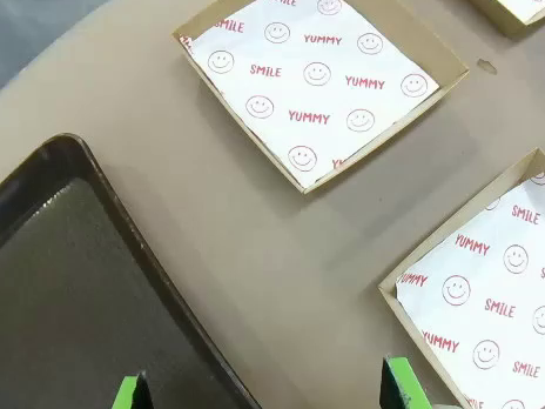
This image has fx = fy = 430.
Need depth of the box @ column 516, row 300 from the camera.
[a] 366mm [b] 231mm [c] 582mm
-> b
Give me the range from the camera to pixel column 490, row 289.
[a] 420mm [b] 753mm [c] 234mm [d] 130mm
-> c
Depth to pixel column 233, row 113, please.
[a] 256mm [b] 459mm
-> a
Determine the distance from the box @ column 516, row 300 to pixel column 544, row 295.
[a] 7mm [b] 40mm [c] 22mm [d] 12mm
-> c
